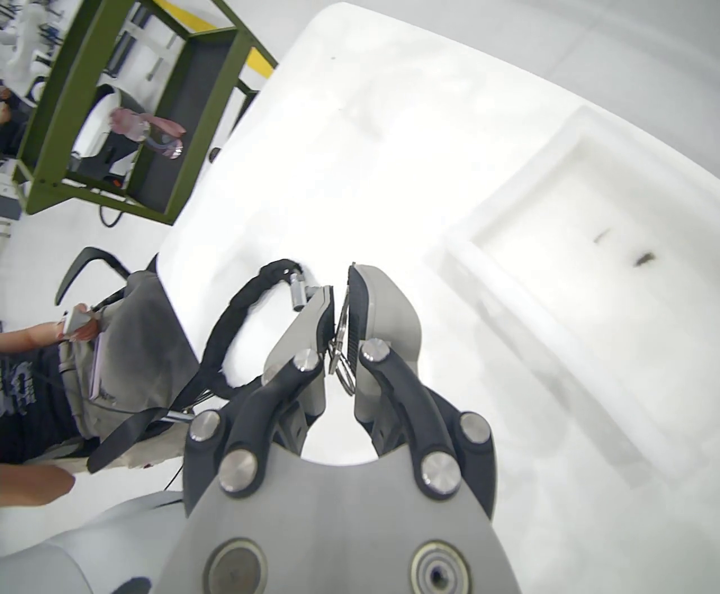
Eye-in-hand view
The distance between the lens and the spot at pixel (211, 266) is 472 millimetres.
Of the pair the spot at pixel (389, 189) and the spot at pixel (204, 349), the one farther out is the spot at pixel (204, 349).
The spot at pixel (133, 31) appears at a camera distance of 1312 millimetres.
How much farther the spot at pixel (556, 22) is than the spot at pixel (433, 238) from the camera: 465 millimetres.
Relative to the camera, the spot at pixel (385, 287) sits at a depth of 98 millimetres.
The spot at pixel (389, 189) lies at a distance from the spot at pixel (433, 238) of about 87 millimetres.
